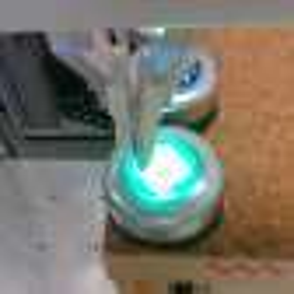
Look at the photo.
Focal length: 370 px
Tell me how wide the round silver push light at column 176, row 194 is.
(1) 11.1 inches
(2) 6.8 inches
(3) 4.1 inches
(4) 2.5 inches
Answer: (4) 2.5 inches
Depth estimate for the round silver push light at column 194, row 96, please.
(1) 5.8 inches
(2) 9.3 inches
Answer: (2) 9.3 inches
